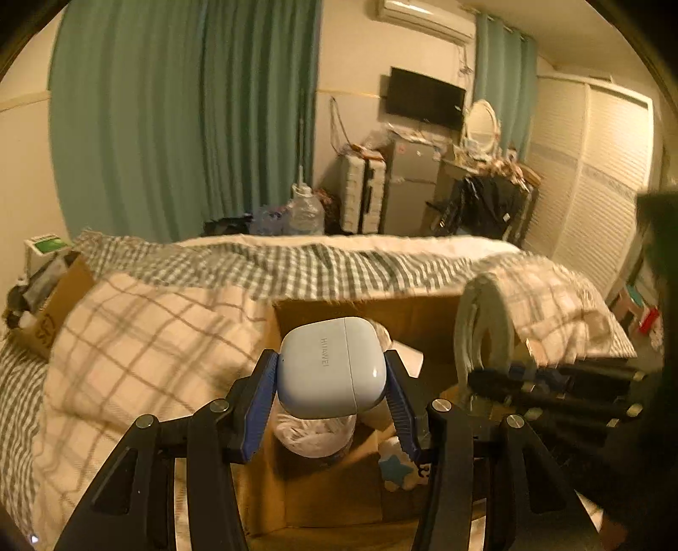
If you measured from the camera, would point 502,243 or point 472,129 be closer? point 502,243
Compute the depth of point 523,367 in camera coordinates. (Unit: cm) 11.9
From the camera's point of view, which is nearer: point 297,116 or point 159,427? point 159,427
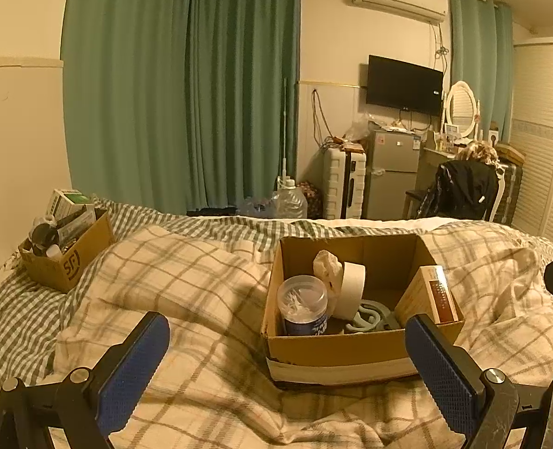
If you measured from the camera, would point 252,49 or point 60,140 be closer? point 60,140
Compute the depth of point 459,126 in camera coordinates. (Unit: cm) 212.9
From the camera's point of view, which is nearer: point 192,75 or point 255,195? point 192,75
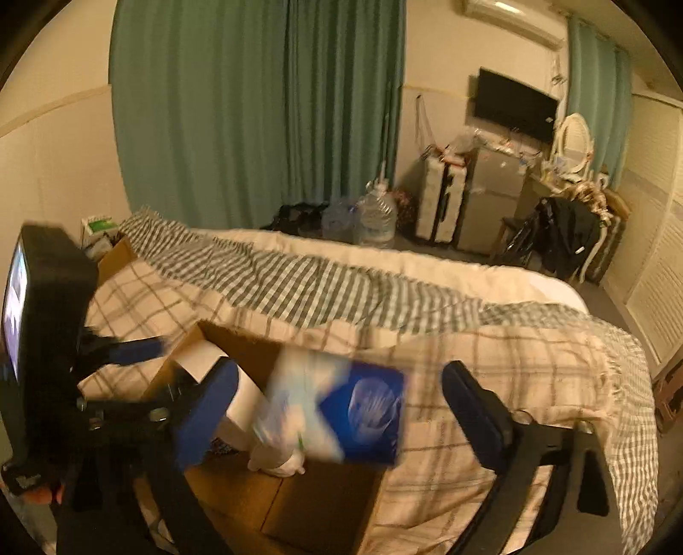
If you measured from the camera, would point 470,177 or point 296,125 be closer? point 470,177
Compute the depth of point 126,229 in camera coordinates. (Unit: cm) 56.4
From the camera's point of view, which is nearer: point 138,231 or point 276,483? point 276,483
